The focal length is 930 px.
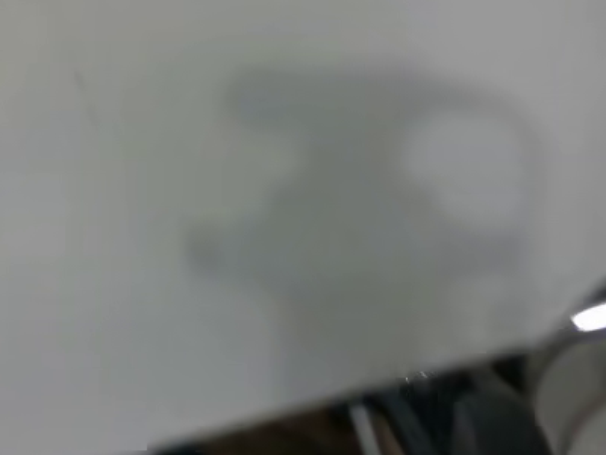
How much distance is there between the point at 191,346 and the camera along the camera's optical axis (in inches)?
19.90

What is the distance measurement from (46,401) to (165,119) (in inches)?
6.89

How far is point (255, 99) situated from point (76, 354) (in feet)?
0.57

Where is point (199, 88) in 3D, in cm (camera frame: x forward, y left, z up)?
(48.7, 5.5, 7.3)

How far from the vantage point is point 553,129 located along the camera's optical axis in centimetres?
46.9

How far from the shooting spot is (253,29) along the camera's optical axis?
0.48 m

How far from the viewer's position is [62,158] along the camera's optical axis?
19.68 inches

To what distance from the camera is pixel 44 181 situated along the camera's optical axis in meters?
0.50

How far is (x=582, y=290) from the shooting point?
1.570ft

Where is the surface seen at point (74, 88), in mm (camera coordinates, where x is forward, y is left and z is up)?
(494, 122, 75)

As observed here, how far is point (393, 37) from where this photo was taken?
0.47 m

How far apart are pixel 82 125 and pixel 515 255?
0.780 ft

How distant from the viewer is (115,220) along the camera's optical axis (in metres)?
0.50

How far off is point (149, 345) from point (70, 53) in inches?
6.43

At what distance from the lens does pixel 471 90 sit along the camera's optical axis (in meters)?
0.47

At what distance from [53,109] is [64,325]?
0.391 ft

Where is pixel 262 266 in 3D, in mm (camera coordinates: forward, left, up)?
(495, 21, -21)

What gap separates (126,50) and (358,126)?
129 millimetres
